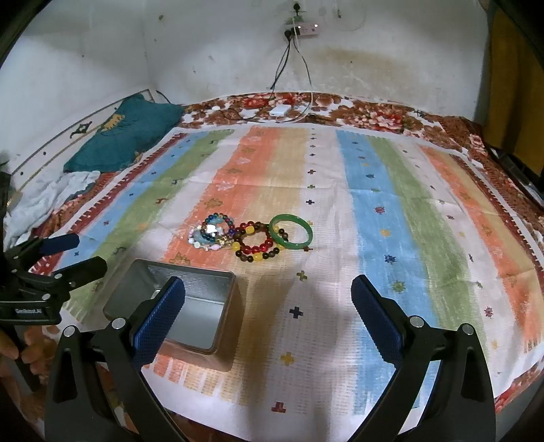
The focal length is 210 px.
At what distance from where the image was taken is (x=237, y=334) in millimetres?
209

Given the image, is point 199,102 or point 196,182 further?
point 199,102

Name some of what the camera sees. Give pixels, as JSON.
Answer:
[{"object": "red-and-yellow beaded bracelet", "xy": [255, 247]}, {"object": "solid green bangle", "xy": [291, 231]}]

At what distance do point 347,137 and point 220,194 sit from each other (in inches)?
19.47

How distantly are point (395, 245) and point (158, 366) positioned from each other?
38.7 cm

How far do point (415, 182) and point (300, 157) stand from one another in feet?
1.052

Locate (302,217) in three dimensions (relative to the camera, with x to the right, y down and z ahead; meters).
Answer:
(0.057, -0.010, 0.369)

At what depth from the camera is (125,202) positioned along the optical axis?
0.448m

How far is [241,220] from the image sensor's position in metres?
0.374

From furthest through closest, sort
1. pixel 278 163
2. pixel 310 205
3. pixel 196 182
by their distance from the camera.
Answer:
pixel 278 163 > pixel 196 182 > pixel 310 205

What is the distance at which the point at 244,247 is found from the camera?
0.318 metres

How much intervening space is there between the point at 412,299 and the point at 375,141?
598mm

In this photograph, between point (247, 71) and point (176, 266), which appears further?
point (247, 71)

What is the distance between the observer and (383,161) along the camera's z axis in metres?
0.518

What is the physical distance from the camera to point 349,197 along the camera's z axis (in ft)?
1.305

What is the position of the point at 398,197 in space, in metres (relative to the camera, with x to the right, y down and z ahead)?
(0.279, -0.055, 0.393)

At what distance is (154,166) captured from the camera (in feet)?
1.943

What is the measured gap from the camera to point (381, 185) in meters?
0.427
